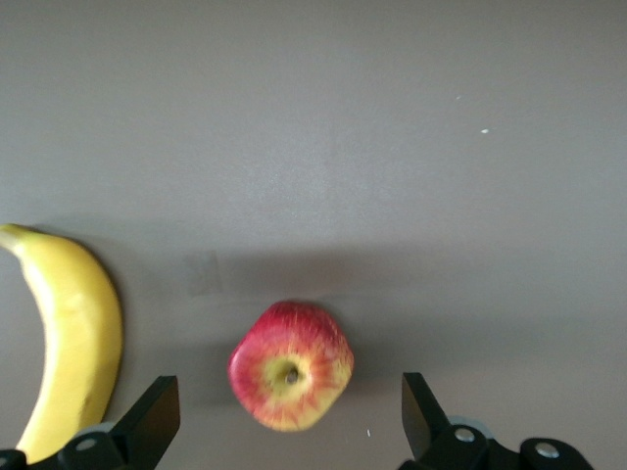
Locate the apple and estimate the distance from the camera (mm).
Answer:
[290, 367], 215 mm

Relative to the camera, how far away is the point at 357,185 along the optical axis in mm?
258

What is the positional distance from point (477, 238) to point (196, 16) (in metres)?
0.242

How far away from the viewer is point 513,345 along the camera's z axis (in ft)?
0.864

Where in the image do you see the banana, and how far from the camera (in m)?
[71, 334], 0.230 m

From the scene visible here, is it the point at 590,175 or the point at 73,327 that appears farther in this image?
the point at 590,175

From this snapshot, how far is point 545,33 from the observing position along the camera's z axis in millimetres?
253

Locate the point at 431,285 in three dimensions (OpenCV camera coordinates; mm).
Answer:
(79, 32, 261)

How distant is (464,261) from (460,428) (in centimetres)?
17.0

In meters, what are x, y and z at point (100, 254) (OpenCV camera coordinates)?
(-0.149, 0.010, 0.259)

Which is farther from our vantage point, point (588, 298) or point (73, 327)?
point (588, 298)

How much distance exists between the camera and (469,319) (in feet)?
0.861

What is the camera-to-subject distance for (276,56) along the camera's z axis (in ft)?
0.831

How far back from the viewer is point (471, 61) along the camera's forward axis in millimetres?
254

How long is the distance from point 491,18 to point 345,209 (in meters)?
0.161

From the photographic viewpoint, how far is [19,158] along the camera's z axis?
0.255 m

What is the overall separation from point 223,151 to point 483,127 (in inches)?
6.95

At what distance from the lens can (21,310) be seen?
26.1 centimetres

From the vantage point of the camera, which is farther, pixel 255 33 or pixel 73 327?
pixel 255 33
